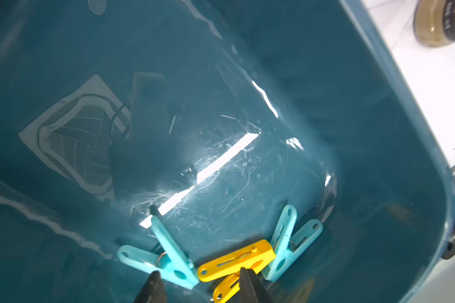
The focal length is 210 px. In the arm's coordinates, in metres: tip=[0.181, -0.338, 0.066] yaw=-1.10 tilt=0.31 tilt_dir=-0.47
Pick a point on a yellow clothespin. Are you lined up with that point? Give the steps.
Yellow clothespin: at (236, 259)
Spot straight below the gripper: (178, 216)
Error right in the picture: about 0.041 m
Error up in the picture: about -0.040 m
Picture right, in the arm's axes = (cos(yaw), sin(yaw)) = (cos(-1.10), sin(-1.10)) = (0.454, -0.891)
Picture up, in the arm's axes = (-sin(yaw), cos(yaw)) = (0.891, 0.454)
Move = error right * picture right + error up * picture up = 0.041 * (0.454, -0.891) + (-0.040) * (0.891, 0.454) = (-0.017, -0.055) m
Target = tip + move = (0.181, -0.338) + (-0.017, -0.055) = (0.164, -0.393) m
Length of the move = sqrt((-0.017)^2 + (-0.055)^2) = 0.058 m
Lined up (within 0.02 m)? 0.058 >= 0.02, so no
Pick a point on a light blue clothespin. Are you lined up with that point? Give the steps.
Light blue clothespin: at (173, 258)
Spot straight below the gripper: (178, 216)
Error right in the picture: about -0.006 m
Error up in the picture: about -0.026 m
Picture right, in the arm's axes = (cos(yaw), sin(yaw)) = (cos(-1.10), sin(-1.10)) = (0.454, -0.891)
Picture up, in the arm's axes = (-sin(yaw), cos(yaw)) = (0.891, 0.454)
Move = error right * picture right + error up * picture up = -0.006 * (0.454, -0.891) + (-0.026) * (0.891, 0.454) = (-0.026, -0.006) m
Target = tip + move = (0.181, -0.338) + (-0.026, -0.006) = (0.155, -0.344) m
Length of the move = sqrt((-0.026)^2 + (-0.006)^2) = 0.027 m
Lined up (within 0.02 m)? 0.027 >= 0.02, so no
